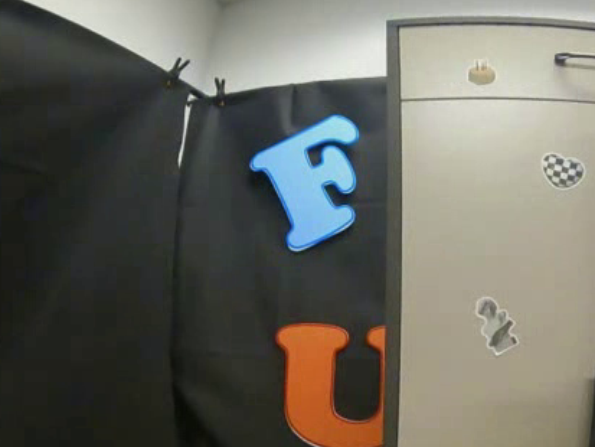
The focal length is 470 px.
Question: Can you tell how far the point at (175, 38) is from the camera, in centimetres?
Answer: 158.9

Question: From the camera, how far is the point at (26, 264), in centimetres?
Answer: 67.0

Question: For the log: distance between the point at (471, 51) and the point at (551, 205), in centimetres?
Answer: 24.4

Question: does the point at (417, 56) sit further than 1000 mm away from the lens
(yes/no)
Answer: no

